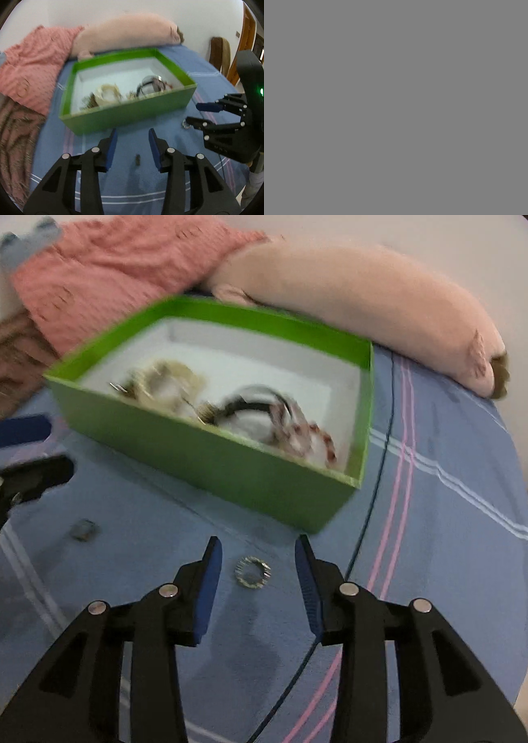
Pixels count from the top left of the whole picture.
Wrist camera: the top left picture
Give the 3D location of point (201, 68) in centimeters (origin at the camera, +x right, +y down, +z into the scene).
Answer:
(32.8, -17.2, 37.4)

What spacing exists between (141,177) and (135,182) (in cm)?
1.4

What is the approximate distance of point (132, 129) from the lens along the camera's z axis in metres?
0.205

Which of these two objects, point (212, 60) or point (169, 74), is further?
point (212, 60)

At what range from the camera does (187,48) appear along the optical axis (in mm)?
551

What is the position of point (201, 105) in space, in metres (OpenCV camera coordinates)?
(0.137, -0.001, 0.168)

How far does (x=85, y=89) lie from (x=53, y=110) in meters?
0.120

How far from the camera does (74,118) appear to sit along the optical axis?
0.477 feet

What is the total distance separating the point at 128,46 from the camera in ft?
1.464

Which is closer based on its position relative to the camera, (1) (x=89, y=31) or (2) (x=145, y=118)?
(2) (x=145, y=118)

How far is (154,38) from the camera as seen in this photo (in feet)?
1.438

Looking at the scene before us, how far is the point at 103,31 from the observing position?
0.381 meters

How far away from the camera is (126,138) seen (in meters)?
0.193

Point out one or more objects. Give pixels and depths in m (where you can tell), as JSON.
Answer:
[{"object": "pink plush pillow", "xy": [128, 33], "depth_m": 0.395}, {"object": "cream watch", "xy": [107, 92], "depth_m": 0.267}, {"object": "blue bedsheet", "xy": [163, 186], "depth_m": 0.129}, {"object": "pink blanket", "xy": [33, 58]}]

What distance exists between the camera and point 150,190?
12.7 centimetres

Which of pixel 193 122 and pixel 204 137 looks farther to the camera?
pixel 193 122

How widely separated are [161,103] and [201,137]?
127mm

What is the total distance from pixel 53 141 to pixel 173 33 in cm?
67.9
